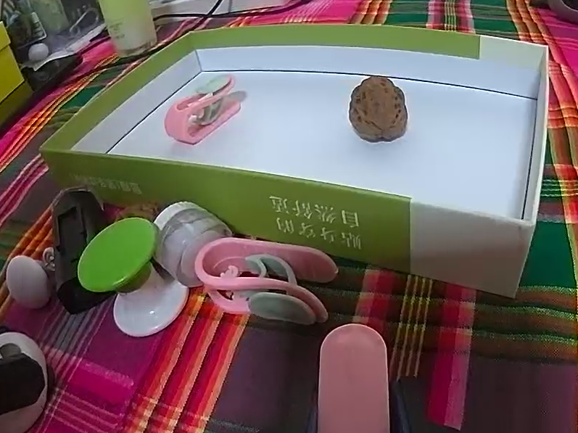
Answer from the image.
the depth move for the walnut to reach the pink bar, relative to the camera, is closer
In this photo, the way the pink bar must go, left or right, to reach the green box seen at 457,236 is right.
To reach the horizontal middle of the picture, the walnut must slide left.
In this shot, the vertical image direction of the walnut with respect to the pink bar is up.
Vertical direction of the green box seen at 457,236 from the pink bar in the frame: up
